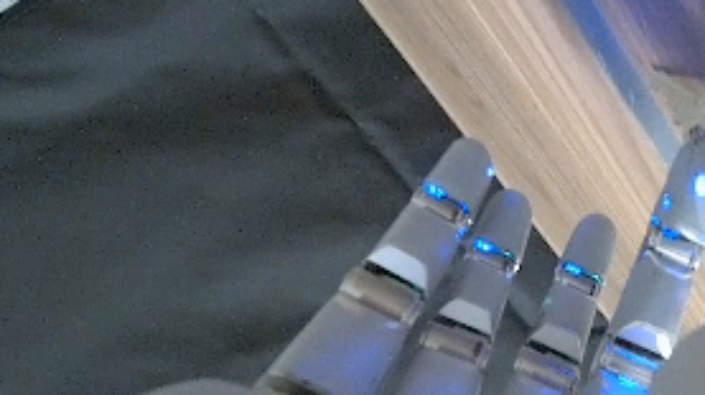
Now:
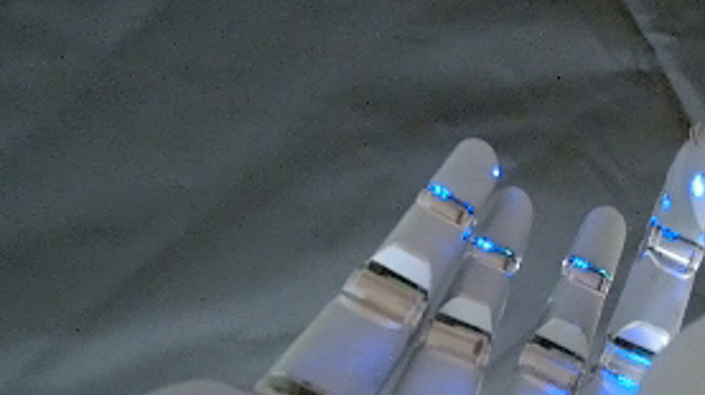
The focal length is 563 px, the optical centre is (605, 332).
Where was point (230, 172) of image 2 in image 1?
out of view
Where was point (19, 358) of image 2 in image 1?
out of view
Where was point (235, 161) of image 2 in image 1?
out of view
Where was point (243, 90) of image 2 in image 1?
out of view
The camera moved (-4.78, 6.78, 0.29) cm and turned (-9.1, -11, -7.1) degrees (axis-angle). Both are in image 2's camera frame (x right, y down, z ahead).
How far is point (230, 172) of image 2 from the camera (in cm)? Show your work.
Same point in image 1: out of view, so can't triangulate
Estimated depth ≈ 40.1 cm
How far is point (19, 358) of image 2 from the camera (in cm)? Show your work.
Same point in image 1: out of view, so can't triangulate
Estimated depth ≈ 41.6 cm
